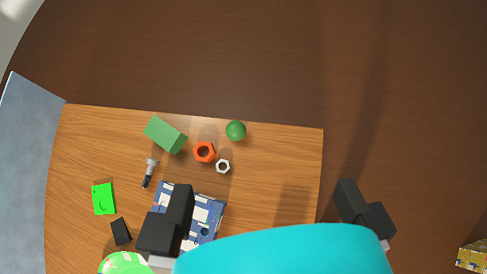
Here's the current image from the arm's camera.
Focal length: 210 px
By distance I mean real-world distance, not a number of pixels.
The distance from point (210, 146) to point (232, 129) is 5.6 cm.
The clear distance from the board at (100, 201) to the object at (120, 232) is 1.3 cm.
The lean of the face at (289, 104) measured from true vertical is 90 degrees.
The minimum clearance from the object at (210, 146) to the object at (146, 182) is 8.1 cm.
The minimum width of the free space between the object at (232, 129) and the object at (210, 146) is 3.4 cm.
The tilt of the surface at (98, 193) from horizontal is 1 degree.
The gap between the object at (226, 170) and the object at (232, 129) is 3.9 cm.
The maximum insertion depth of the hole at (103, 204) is 0.4 cm.
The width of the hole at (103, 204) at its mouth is 3.1 cm.
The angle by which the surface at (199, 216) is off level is 0 degrees.
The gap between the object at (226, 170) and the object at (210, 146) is 1.4 cm.
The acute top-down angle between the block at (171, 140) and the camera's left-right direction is 32 degrees.
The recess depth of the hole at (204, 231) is 1.0 cm.
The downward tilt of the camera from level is 76 degrees.
